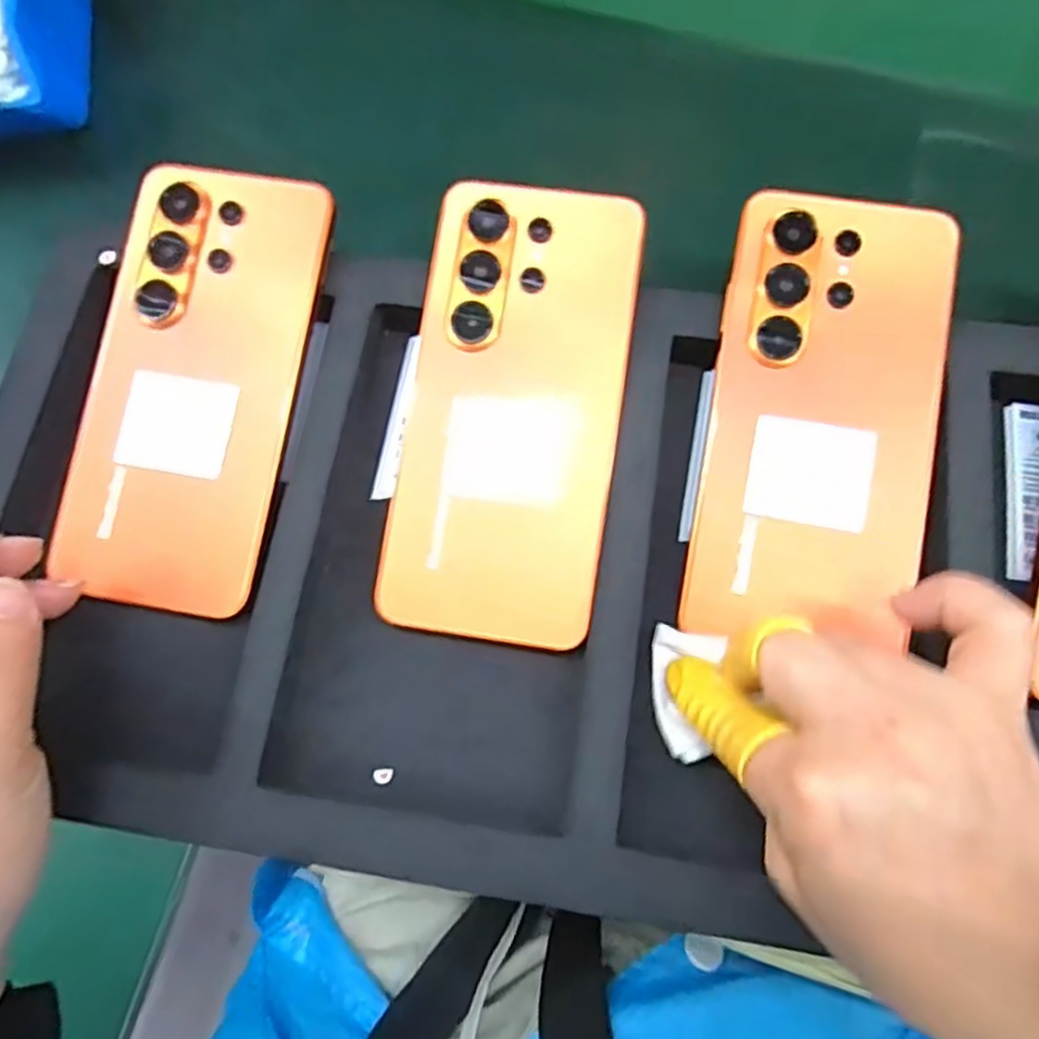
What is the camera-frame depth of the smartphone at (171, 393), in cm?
27.3
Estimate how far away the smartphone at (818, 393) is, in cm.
25.7
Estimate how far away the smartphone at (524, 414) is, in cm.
26.6
